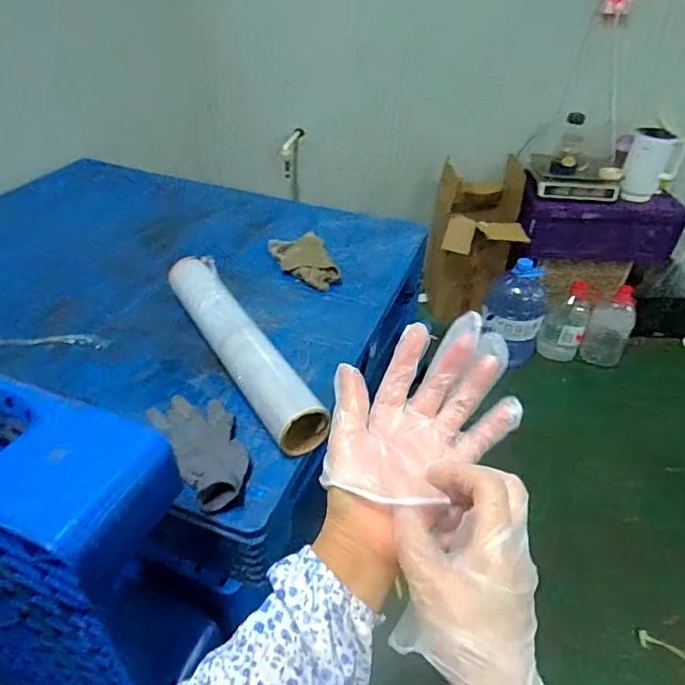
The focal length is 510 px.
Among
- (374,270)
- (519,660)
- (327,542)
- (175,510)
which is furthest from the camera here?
(374,270)

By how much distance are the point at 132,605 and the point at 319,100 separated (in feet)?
7.683

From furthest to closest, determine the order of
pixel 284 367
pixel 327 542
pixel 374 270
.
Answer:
1. pixel 374 270
2. pixel 284 367
3. pixel 327 542

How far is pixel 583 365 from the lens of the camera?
84.65 inches

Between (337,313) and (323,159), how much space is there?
1.774m

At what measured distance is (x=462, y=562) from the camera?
0.295m

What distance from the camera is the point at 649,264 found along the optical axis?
2.363 metres

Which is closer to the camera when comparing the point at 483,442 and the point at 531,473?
the point at 483,442

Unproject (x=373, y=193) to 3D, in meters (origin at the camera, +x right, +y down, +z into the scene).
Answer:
(0.172, -0.826, 2.800)

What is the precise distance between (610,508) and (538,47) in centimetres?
201.3

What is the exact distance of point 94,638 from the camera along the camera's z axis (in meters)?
0.791

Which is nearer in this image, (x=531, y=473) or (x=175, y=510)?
(x=175, y=510)

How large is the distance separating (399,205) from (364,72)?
0.697 metres

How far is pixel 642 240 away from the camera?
86.96 inches

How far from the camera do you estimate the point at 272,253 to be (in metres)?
1.274

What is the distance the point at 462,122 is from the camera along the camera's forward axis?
2582 millimetres

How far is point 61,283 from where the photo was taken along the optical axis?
4.037 ft

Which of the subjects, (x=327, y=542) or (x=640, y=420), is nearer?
(x=327, y=542)

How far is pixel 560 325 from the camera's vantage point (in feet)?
7.488

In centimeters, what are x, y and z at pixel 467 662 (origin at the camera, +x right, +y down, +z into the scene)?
(6.6, 16.9, 26.7)

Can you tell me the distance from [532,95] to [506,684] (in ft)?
8.723

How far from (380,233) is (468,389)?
3.685ft

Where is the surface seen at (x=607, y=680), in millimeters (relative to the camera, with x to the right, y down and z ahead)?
(759, 969, 1450)
